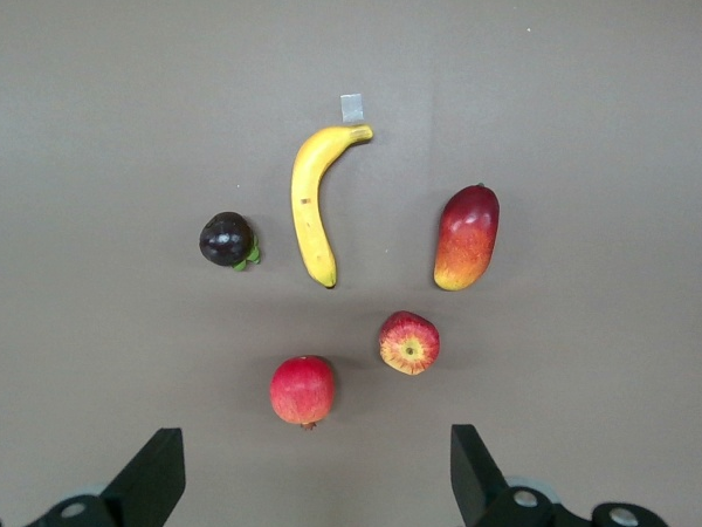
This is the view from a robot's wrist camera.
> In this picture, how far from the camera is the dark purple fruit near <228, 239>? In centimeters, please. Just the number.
49.4
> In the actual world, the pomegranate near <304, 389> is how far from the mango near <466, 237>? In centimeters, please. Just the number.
24.5
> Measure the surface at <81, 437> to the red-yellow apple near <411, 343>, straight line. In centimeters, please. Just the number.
46.1
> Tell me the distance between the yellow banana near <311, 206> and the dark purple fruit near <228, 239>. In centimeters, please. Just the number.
9.7
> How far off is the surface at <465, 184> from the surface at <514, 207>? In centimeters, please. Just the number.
6.4
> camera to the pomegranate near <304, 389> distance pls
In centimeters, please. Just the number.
51.1
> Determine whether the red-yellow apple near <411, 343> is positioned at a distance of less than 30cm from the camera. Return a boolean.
False
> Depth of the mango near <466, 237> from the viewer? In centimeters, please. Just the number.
48.3
